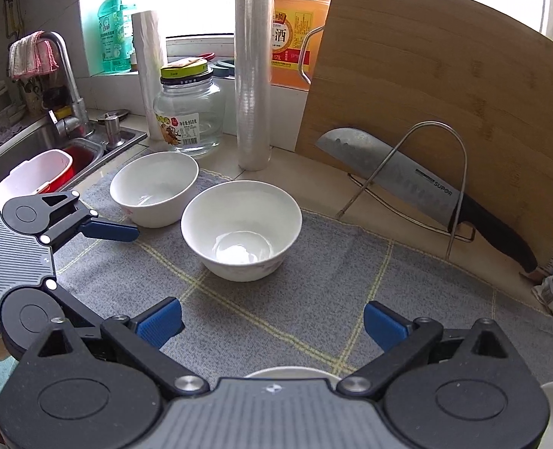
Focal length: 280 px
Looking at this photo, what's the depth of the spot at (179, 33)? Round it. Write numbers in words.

Fifty-six centimetres.

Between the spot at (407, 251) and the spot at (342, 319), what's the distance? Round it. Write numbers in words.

Twelve centimetres.

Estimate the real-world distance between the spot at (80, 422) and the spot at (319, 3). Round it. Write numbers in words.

Forty-four centimetres.

